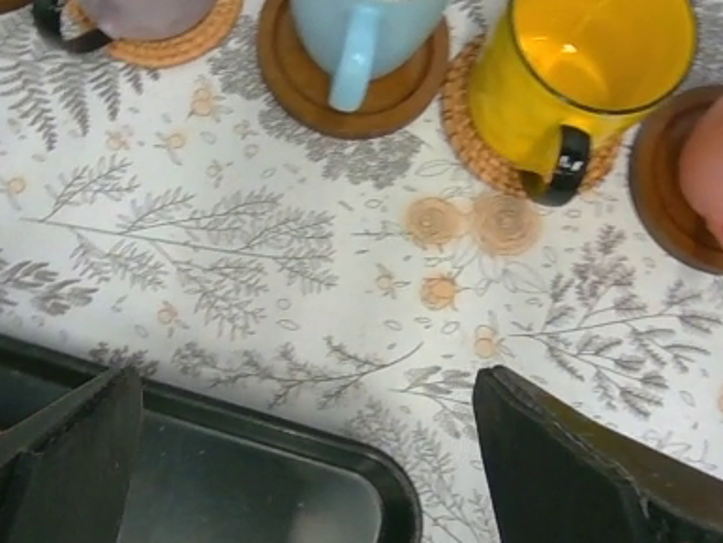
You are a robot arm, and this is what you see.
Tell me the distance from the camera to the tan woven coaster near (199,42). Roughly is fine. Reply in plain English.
The depth is 40 cm.

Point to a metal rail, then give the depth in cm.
No metal rail in view, so I can't say.

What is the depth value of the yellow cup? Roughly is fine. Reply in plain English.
It's 41 cm away.

